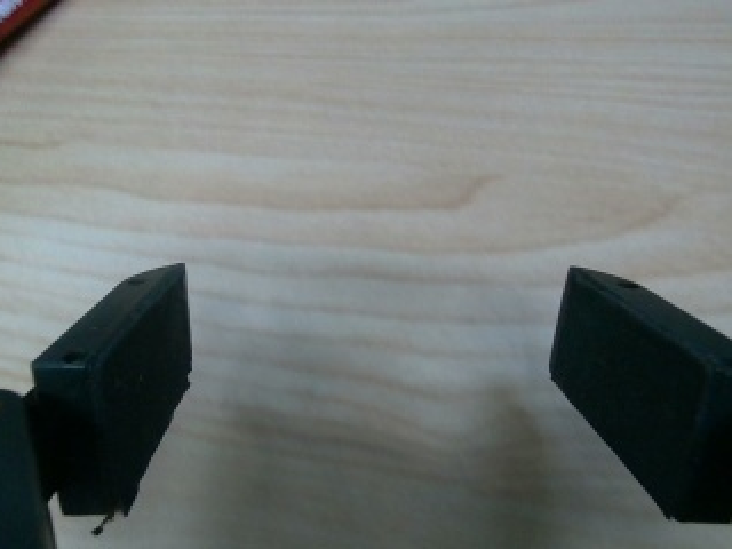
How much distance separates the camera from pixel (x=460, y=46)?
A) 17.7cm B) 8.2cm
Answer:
A
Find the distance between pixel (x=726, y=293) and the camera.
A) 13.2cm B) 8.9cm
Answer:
A
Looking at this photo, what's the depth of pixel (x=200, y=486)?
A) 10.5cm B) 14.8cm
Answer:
A
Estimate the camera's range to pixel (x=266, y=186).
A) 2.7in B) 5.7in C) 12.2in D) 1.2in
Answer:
B
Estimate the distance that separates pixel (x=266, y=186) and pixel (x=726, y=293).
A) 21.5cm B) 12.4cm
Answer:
B
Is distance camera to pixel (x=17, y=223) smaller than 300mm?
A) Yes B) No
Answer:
A
